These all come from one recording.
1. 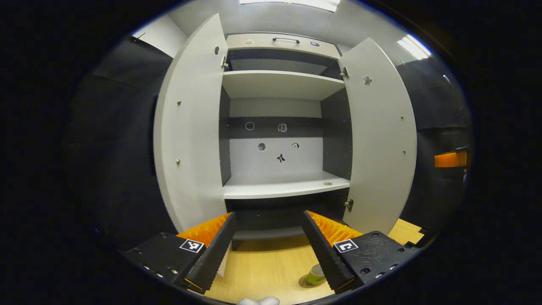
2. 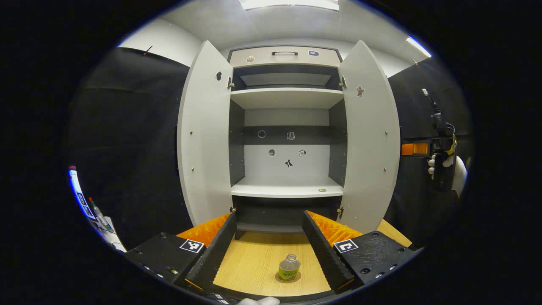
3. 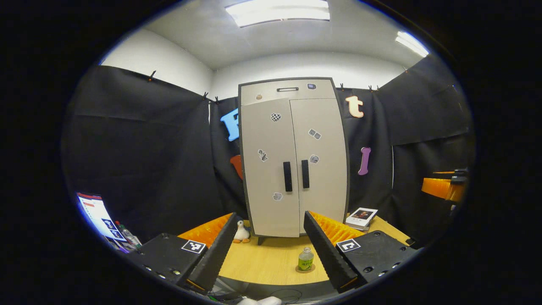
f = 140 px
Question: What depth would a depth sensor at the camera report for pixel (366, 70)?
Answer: 131.9 cm.

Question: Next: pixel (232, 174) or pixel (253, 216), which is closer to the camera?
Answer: Pixel (253, 216).

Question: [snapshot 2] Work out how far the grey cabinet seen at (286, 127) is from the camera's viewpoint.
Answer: 76.9 cm.

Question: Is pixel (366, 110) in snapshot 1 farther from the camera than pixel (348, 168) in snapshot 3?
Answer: No.

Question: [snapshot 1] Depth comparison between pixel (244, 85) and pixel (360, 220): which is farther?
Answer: Pixel (244, 85).

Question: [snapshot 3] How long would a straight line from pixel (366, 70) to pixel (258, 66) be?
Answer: 168.1 cm.

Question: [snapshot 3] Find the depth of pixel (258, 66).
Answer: 162.5 cm.

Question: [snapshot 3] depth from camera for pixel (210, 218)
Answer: 109.1 cm.

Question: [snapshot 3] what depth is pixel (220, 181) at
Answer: 136.2 cm.

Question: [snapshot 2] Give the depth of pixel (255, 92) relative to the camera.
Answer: 49.8 cm.

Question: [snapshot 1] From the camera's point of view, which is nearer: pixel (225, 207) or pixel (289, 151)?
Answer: Pixel (225, 207).

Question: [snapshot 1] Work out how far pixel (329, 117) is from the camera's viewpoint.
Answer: 64.0 cm.

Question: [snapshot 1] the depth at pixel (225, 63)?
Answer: 36.0 cm.

